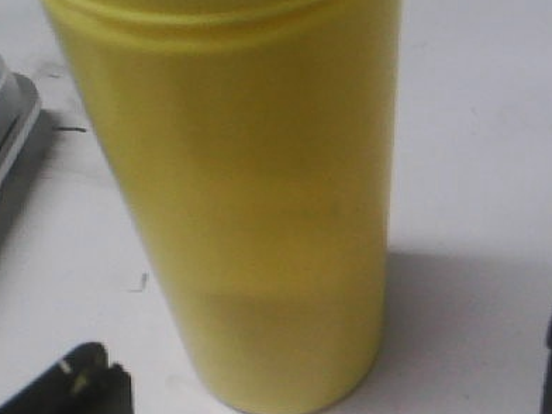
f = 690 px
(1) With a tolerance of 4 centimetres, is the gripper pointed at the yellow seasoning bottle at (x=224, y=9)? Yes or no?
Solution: No.
